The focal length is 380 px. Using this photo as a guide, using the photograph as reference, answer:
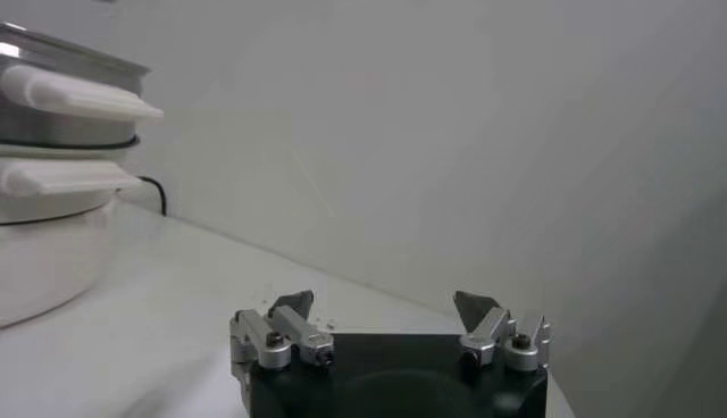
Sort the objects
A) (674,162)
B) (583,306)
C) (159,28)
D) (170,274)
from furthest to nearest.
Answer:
(159,28), (583,306), (674,162), (170,274)

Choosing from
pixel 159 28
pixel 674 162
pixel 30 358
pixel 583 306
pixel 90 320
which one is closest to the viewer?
pixel 30 358

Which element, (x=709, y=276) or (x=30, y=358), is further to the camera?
(x=709, y=276)

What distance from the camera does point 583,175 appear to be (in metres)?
0.50

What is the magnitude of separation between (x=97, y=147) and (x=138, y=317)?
156 millimetres

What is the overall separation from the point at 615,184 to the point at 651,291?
0.517 ft

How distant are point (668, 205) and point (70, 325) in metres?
0.67

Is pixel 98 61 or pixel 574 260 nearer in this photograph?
pixel 98 61

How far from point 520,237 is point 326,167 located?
0.975 ft

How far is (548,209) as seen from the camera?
51.6 centimetres

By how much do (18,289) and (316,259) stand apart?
1.181ft

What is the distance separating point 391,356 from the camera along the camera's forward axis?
15.4 centimetres

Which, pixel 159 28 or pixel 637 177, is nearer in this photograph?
pixel 637 177

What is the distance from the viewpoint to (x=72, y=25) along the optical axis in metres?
0.61

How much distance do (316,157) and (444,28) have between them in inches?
9.87

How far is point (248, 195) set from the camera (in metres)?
0.59

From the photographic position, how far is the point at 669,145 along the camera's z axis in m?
0.48

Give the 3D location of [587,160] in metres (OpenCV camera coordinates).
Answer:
(0.292, -0.070, 0.497)

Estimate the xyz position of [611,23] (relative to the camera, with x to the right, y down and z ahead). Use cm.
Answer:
(30.6, -23.8, 46.8)

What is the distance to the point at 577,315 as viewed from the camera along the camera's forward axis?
0.53m

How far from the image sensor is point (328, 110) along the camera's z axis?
1.808 feet

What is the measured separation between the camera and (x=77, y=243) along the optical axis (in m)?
0.31

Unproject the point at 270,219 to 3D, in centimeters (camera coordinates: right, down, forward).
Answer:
(-15.2, 1.0, 59.0)
